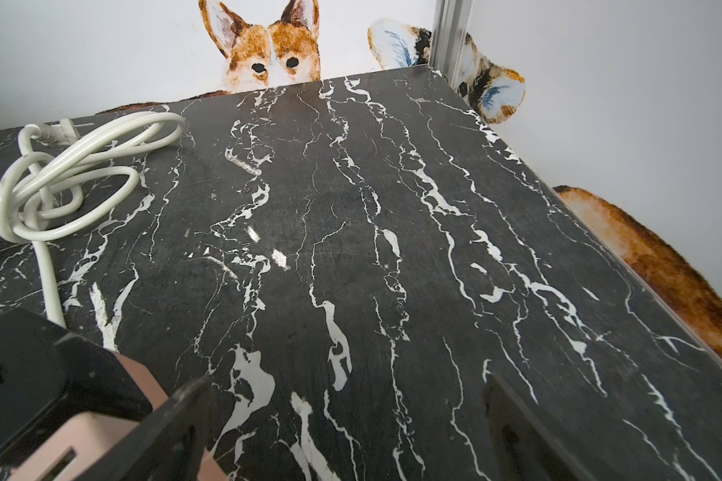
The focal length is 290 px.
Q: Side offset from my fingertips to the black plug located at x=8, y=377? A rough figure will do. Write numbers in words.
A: left: eleven centimetres
